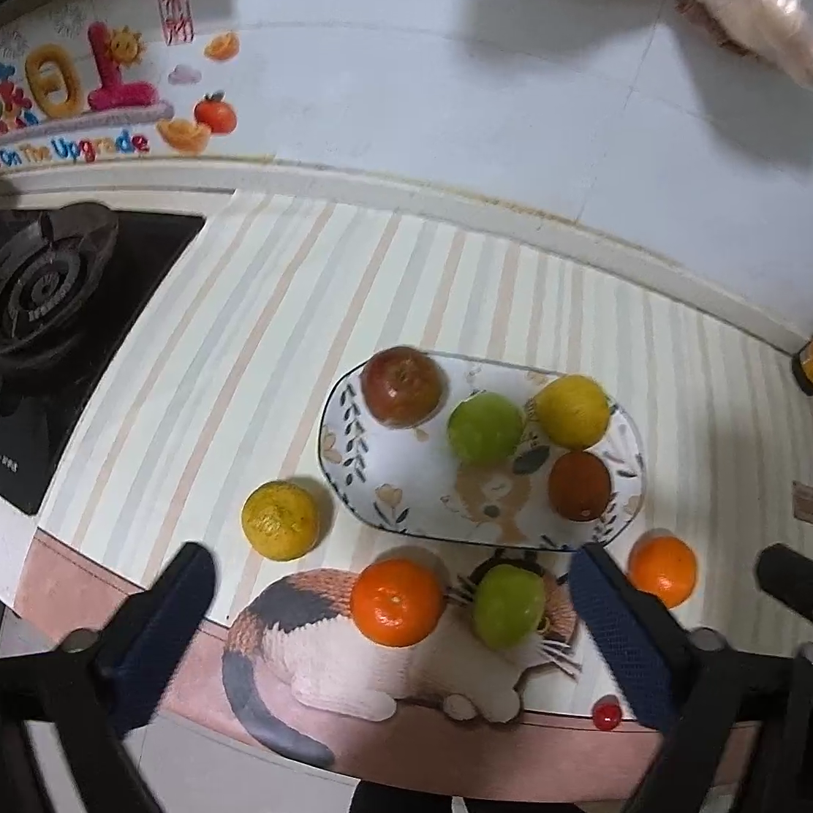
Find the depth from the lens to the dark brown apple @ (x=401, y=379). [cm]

about 33.0 cm

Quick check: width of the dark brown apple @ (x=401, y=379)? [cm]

about 6.2 cm

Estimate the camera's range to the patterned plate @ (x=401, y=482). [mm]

about 356 mm

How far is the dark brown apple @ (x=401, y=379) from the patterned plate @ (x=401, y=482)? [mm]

about 84 mm

